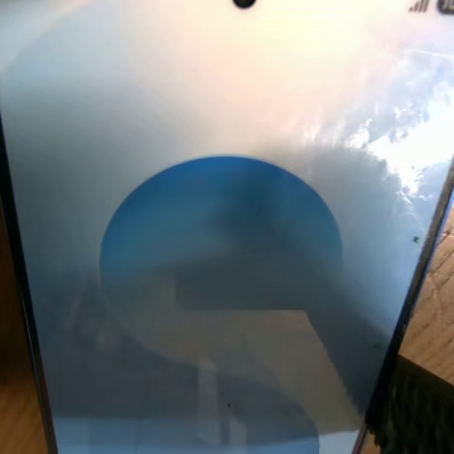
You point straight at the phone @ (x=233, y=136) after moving 1.0 cm right and 5.5 cm up.
